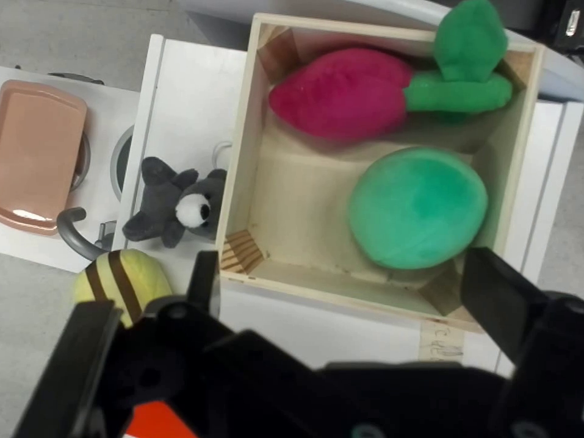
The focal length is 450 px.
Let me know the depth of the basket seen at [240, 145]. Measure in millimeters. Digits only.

215

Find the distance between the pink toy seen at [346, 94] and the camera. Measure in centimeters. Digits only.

21

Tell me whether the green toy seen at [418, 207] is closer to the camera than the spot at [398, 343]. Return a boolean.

true

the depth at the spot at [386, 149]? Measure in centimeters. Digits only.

26

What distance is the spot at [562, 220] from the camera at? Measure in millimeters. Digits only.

1030

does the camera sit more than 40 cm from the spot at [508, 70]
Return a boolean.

false

